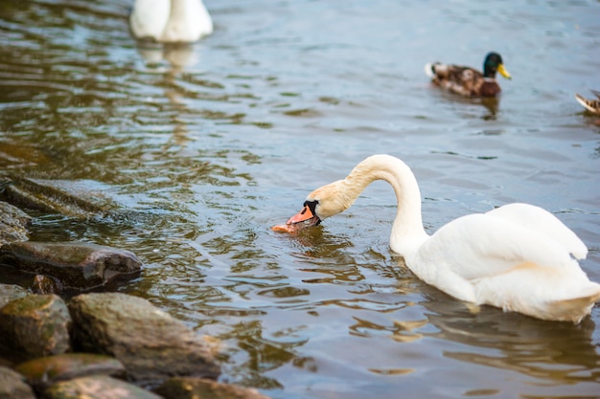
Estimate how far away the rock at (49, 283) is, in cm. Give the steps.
Endpoints: (32, 282), (63, 288)
True size ≈ 22.9 cm
Size in pixels = √((63 − 32)² + (288 − 282)²) = 32 px
Focal length ≈ 890 px
Distance from the camera = focal length × true size / size in pixels = 890 × 22.9 / 32 = 636.9 cm
